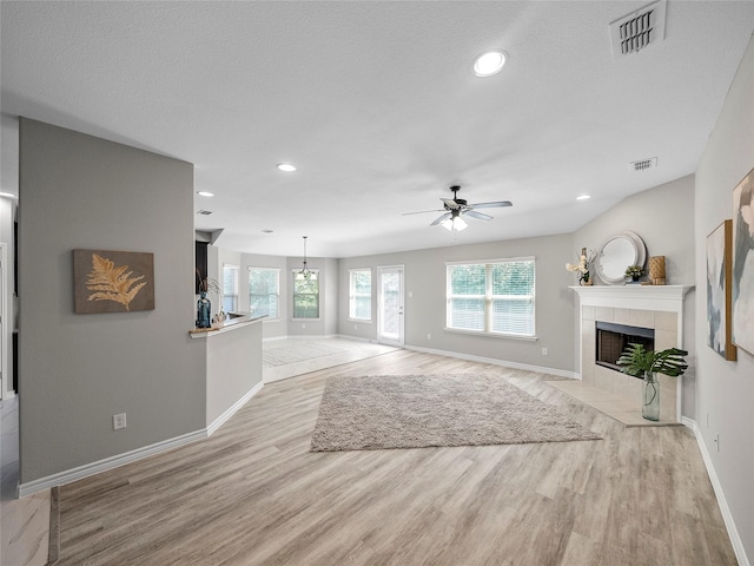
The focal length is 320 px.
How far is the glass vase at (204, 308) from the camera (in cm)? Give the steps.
Edge pixels: (203, 292), (203, 328)
True size ~ 36.6 cm
Apparent size = 328 - 292 = 36 px
Depth = focal length * true size / apparent size = 320 * 36.6 / 36 = 325.3 cm
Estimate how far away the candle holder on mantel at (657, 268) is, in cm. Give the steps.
Edge pixels: (657, 255), (657, 285)
True size ~ 33.4 cm
Apparent size = 285 - 255 = 30 px
Depth = focal length * true size / apparent size = 320 * 33.4 / 30 = 356.3 cm
